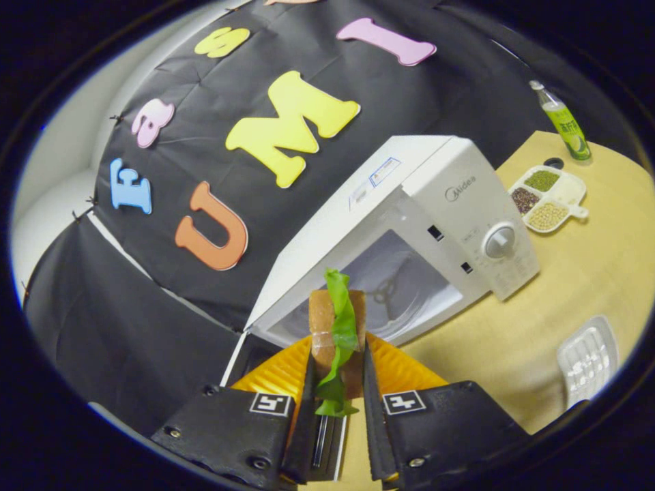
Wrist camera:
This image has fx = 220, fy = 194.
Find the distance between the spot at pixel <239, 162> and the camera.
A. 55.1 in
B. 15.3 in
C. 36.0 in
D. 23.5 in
D

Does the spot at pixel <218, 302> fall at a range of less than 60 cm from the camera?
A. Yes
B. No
B

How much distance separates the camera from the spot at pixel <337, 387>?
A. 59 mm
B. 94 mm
B

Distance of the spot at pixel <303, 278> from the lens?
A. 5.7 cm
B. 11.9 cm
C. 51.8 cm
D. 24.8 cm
D

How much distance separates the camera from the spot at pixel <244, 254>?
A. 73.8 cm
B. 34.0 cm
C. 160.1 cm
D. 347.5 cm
A

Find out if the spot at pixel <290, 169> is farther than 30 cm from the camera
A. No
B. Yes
B

